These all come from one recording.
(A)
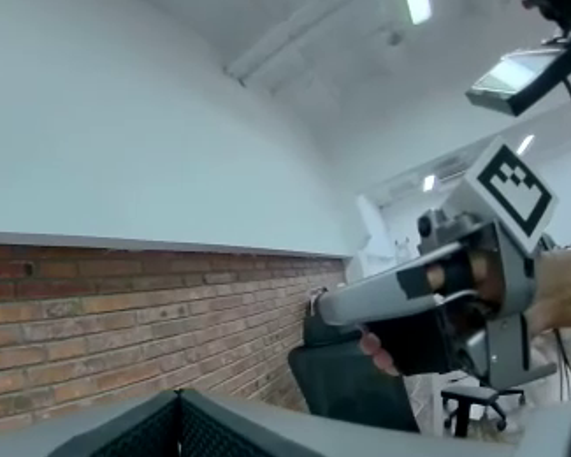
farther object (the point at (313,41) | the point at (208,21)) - the point at (313,41)
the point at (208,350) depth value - 0.91 m
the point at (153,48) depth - 1.10 m
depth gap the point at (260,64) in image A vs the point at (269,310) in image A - 0.48 m
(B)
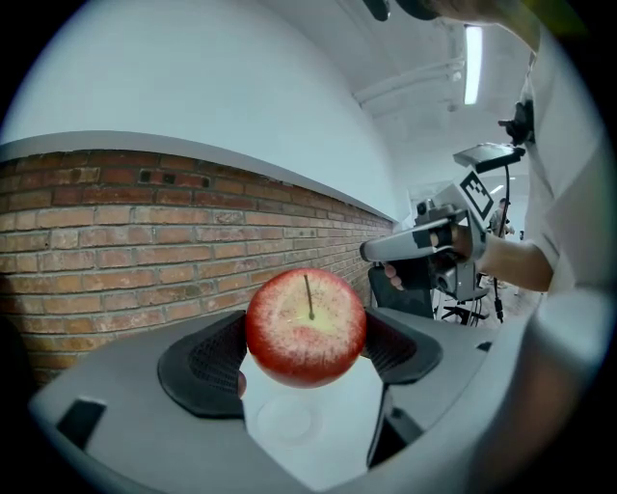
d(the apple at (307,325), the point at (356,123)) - 1.60 m
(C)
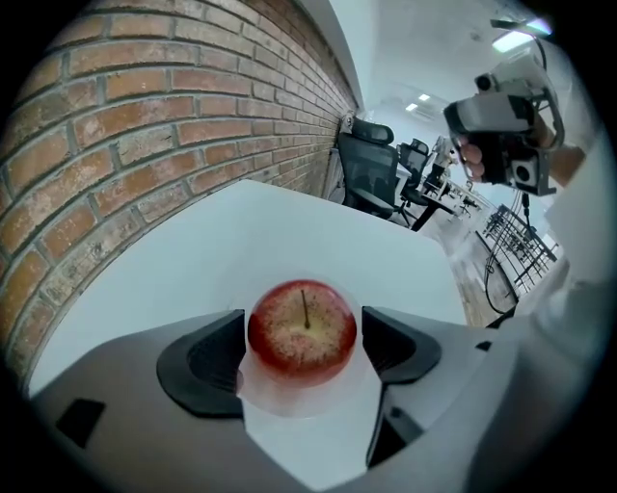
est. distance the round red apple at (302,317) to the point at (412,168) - 2.68 m
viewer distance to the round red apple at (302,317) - 0.06 m
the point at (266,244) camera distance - 0.23 m
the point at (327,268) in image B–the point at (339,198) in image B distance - 0.45 m
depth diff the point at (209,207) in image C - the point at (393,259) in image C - 0.04 m
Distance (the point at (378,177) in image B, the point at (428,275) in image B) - 1.62 m
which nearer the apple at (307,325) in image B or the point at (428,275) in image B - the apple at (307,325) in image B
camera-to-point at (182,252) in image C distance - 0.19 m
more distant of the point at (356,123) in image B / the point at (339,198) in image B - the point at (356,123) in image B
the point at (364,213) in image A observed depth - 3.34 m
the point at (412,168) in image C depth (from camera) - 1.82 m
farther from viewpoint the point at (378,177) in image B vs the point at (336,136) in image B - the point at (378,177) in image B
